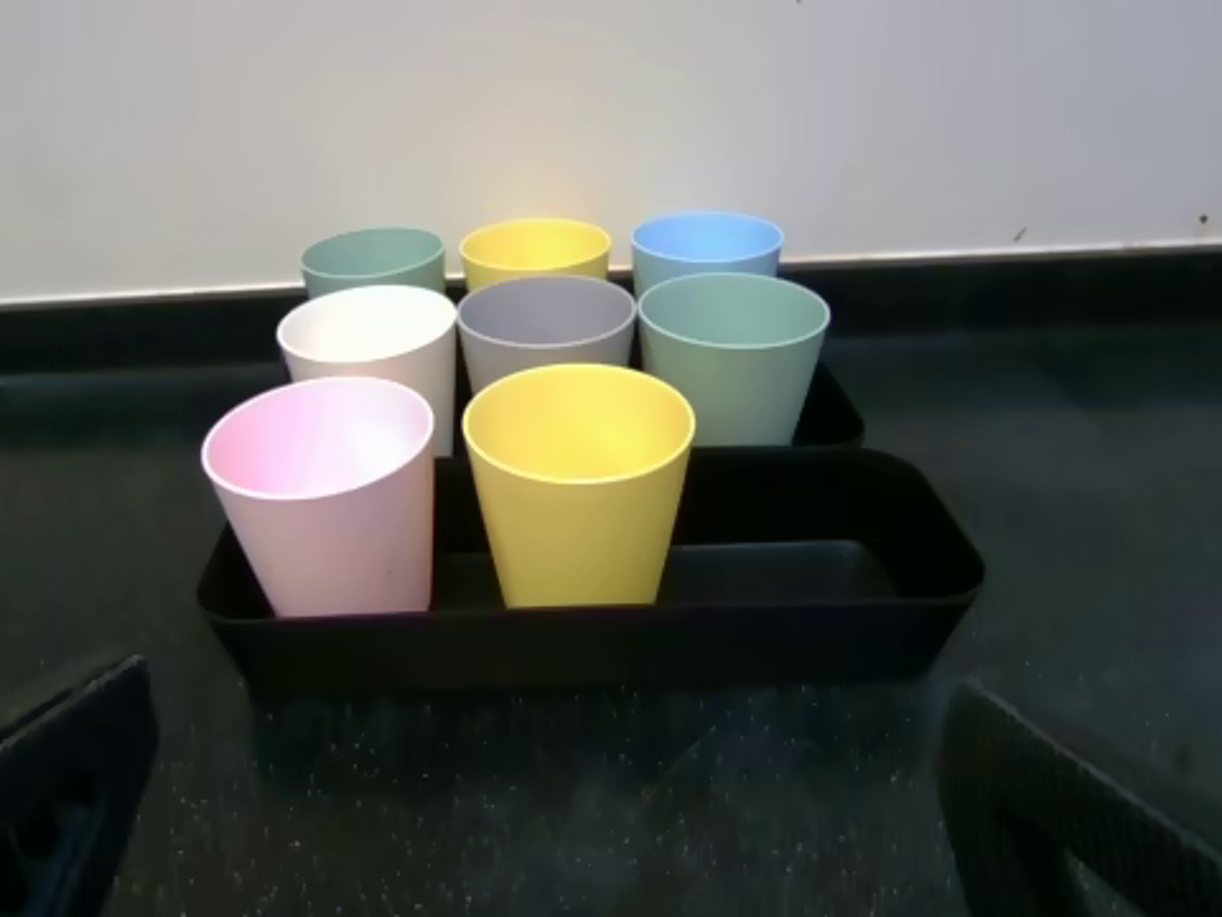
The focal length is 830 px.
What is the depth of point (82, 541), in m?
0.377
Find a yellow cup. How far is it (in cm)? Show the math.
Location: (579, 431)
Opposite edges: (576, 364), (585, 601)
Size in pixels = √((585 - 576)² + (601 - 364)²) = 237 px
Actual size ≈ 8.5 cm
Distance = focal length · actual size / size in pixels = 830 · 8.5 / 237 = 29.8 cm
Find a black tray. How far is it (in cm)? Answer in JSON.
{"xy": [821, 582], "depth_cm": 32.2}
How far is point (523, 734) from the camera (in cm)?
27.5
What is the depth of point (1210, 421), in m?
0.399
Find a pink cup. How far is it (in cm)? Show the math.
Location: (319, 454)
Opposite edges: (318, 380), (318, 615)
Size in pixels = 615 - 380 = 235 px
Actual size ≈ 8.0 cm
Distance = focal length · actual size / size in pixels = 830 · 8.0 / 235 = 28.3 cm
